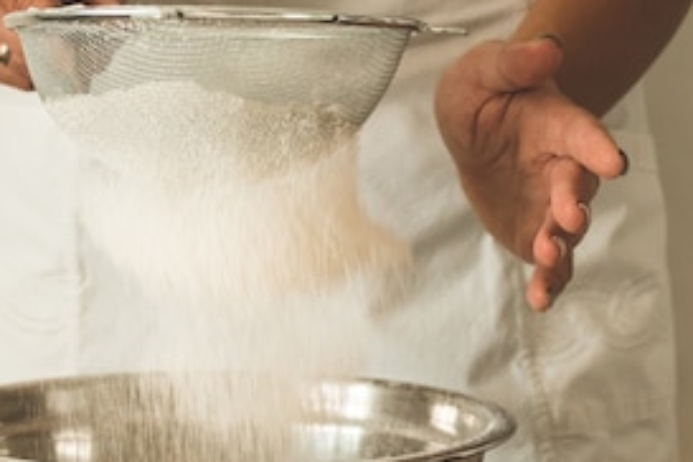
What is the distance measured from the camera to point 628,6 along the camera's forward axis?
1.26 m

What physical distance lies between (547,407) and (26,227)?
41 centimetres

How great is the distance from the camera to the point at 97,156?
0.97m

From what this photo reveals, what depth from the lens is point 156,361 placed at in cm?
107

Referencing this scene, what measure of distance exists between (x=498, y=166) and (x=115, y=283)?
369 millimetres

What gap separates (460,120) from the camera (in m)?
1.05

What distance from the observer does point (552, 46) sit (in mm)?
970

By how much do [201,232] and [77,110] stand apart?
0.31 ft

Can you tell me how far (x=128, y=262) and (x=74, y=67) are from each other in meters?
0.13

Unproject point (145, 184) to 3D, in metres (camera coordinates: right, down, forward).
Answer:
(-0.11, -0.02, 0.94)

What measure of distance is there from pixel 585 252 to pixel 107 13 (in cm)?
60

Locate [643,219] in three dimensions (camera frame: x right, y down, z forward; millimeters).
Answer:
(226, -9, 1374)

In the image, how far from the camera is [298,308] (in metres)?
0.96

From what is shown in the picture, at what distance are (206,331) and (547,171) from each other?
201mm

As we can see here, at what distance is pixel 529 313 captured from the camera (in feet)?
4.33

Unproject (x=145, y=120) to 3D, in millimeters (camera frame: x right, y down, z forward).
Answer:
(-102, -56, 912)

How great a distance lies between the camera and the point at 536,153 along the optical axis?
0.97 meters

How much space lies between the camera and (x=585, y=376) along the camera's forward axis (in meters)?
1.33
